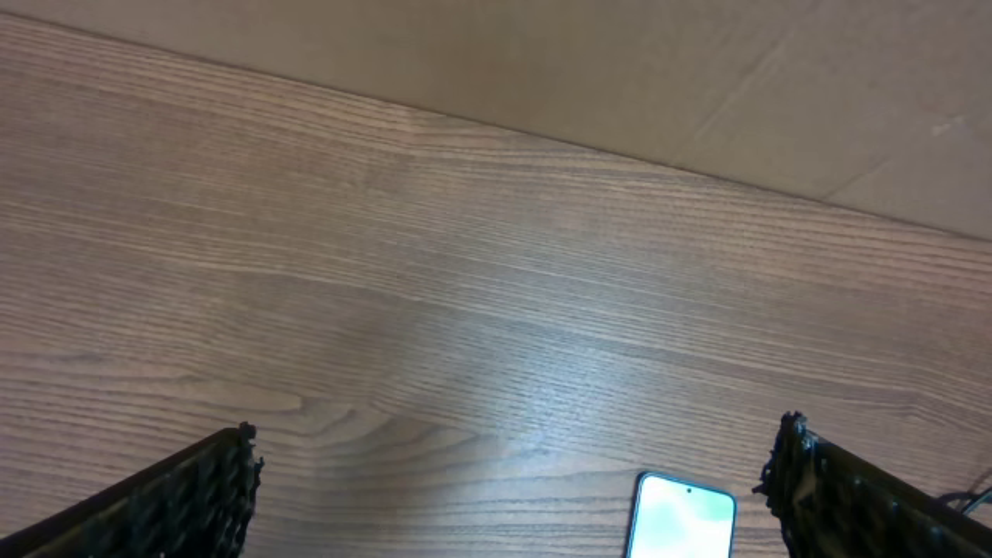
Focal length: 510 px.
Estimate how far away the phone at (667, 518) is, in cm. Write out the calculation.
True span ≈ 7.5 cm
Edges: (633, 514), (731, 527)
Span in the image = √((731 − 633)² + (527 − 514)²) = 99 px
Depth = focal length × true span / span in the image = 510 × 7.5 / 99 = 38.6 cm
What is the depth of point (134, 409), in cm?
35.9
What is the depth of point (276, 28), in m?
0.380
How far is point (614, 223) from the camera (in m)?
0.430
